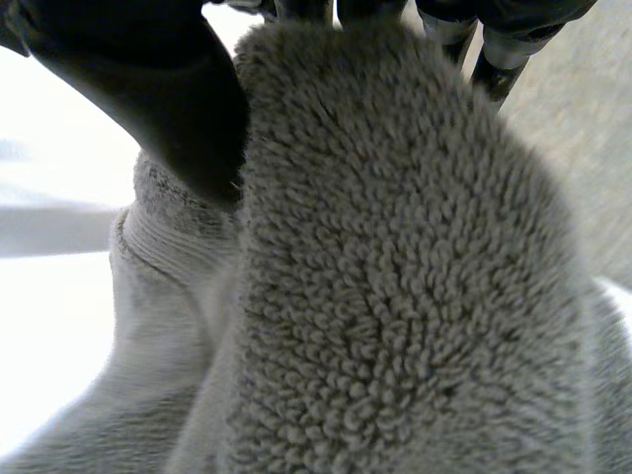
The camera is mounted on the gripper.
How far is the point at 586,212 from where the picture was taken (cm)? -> 59.4
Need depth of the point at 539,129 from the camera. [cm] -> 63.5
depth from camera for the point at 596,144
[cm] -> 57.6
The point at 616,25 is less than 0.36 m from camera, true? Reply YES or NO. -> NO
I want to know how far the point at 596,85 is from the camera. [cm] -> 57.0
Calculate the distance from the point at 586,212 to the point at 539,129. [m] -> 0.152
